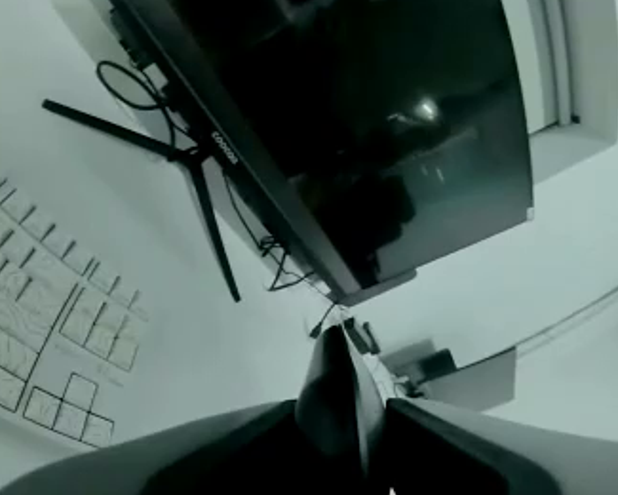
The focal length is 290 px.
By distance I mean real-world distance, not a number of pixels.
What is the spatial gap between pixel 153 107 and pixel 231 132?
4.32 inches

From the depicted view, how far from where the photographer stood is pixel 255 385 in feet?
1.115

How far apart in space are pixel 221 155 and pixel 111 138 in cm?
13.2

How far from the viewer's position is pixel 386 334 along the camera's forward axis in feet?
3.185

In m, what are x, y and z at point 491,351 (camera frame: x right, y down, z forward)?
(0.906, 0.521, 1.217)

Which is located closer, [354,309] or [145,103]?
[145,103]

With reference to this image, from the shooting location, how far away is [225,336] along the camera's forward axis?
337mm

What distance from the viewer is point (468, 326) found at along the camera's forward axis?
3.363ft

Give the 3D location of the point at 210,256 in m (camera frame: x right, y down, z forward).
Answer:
(-0.134, 0.011, 0.385)

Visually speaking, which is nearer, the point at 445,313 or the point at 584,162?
the point at 584,162

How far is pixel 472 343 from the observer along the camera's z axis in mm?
1124

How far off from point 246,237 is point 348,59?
13.04 inches

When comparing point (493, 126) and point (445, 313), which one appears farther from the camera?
point (445, 313)

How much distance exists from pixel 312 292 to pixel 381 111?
459 millimetres

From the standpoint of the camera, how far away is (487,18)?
220 mm

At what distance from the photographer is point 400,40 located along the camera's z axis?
0.246 meters

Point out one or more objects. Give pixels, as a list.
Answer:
- mouse (341, 488)

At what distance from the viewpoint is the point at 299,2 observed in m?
0.229
